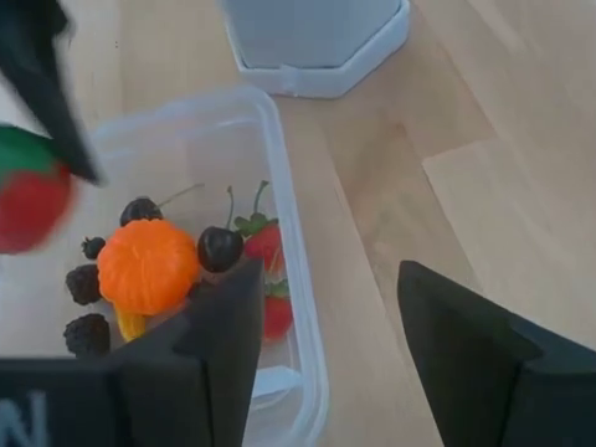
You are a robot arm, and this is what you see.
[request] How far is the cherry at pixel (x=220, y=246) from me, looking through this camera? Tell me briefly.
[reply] Relative to the camera, the cherry at pixel (x=220, y=246) sits at a depth of 0.211 m.
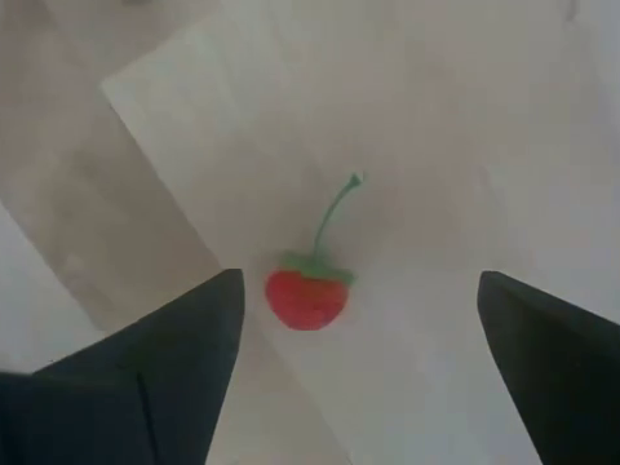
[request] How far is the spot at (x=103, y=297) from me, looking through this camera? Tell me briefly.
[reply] Relative to the camera, the spot at (x=103, y=297) sits at a depth of 0.141 m.
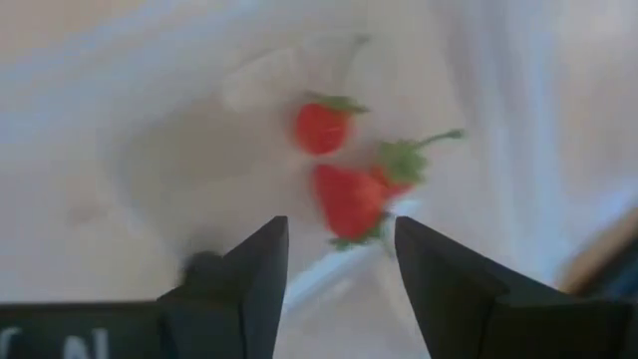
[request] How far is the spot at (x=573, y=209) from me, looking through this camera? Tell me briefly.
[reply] Relative to the camera, the spot at (x=573, y=209) sits at a depth of 0.261 m.
